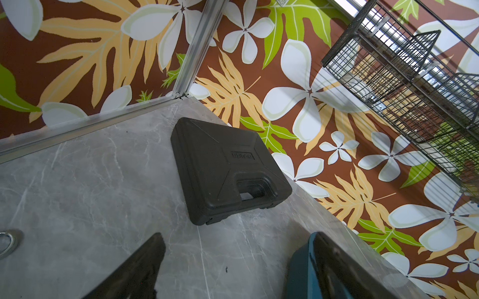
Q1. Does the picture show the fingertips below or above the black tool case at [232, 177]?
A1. below

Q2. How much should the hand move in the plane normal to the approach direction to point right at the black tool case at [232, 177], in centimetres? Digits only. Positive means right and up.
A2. -1.0, -8.5

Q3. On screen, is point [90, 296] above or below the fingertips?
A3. below

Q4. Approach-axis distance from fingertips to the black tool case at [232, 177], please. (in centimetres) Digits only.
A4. 17.5

